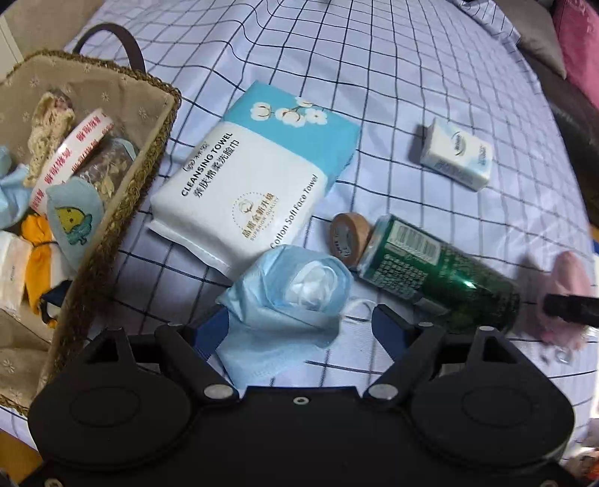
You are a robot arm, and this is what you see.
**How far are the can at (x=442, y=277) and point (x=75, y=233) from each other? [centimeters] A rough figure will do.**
24

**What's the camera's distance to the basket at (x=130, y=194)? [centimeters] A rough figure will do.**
13

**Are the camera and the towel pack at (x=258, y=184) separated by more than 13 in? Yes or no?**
no

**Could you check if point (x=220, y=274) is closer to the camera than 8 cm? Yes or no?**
no

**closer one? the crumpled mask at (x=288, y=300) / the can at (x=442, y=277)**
crumpled mask

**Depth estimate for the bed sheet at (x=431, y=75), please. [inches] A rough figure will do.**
11

